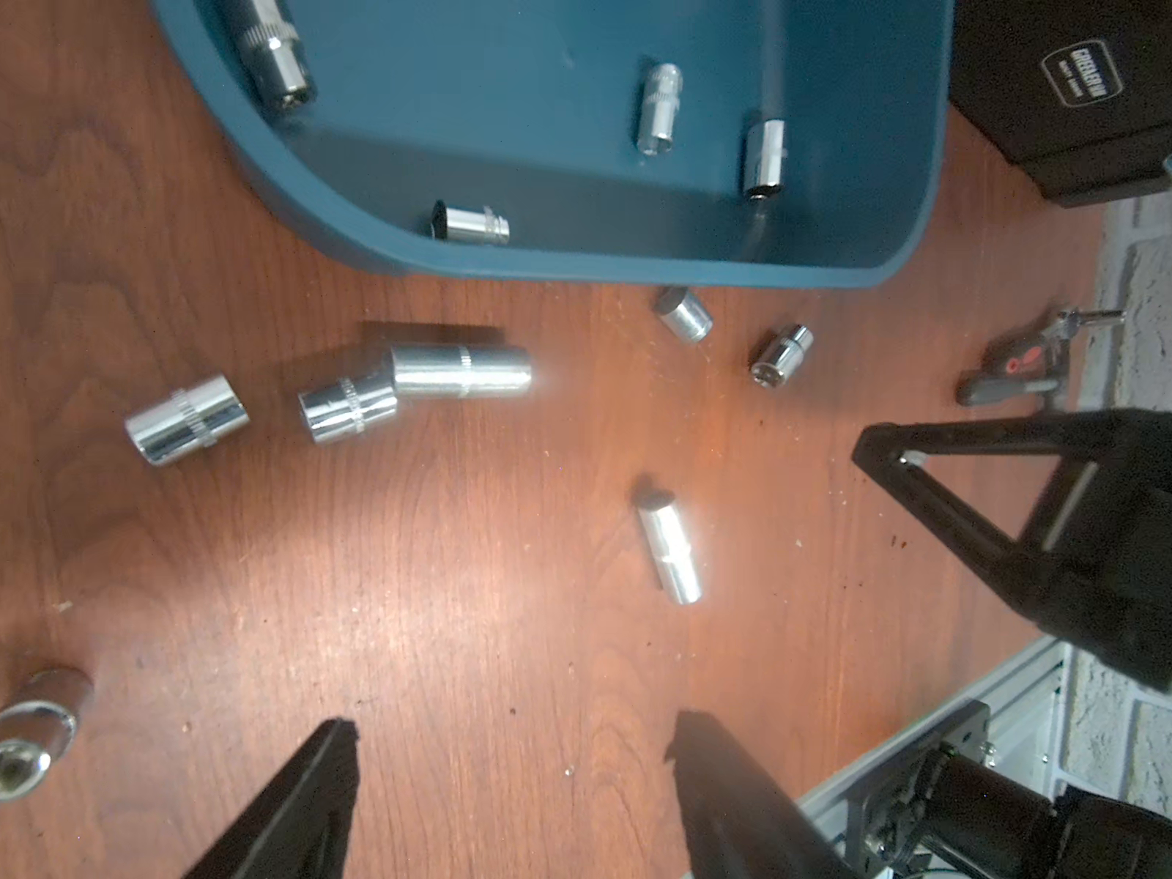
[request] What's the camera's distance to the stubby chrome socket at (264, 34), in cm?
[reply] 12.1 centimetres.
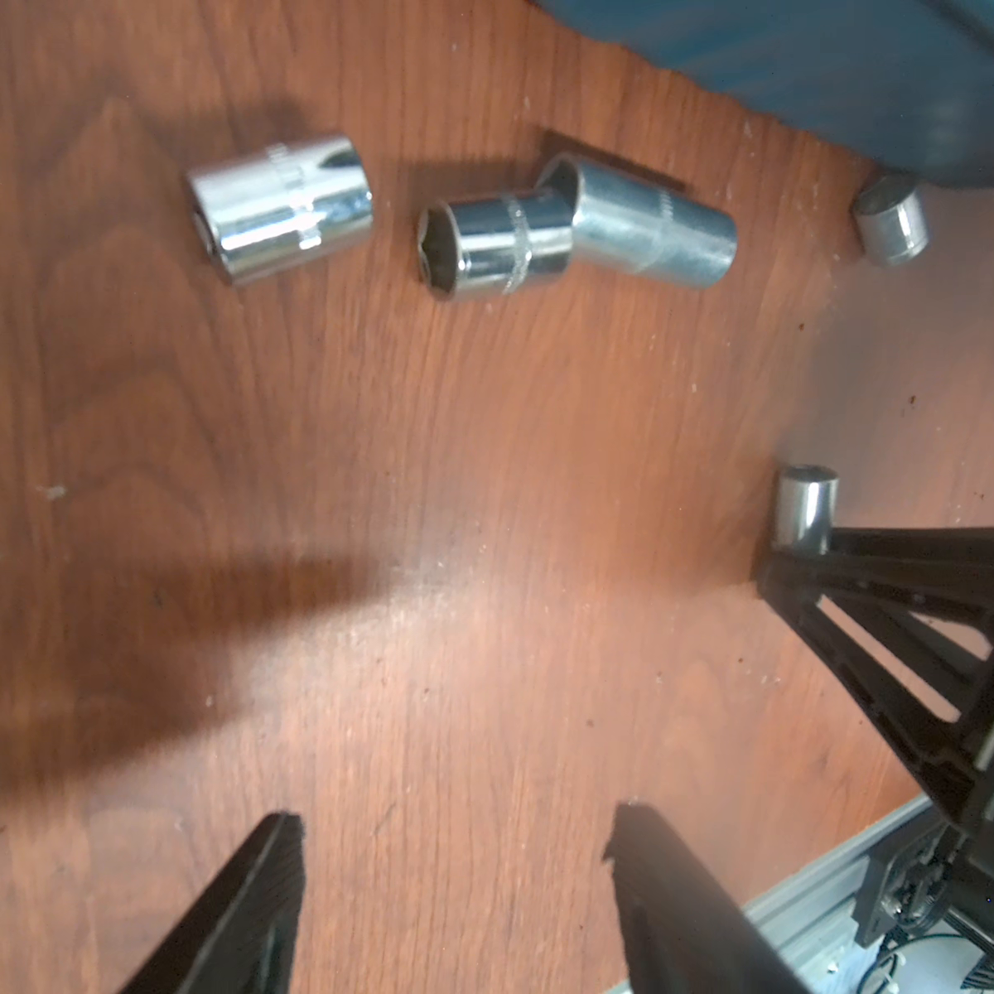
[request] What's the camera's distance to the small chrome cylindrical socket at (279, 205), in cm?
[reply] 8.2 centimetres.
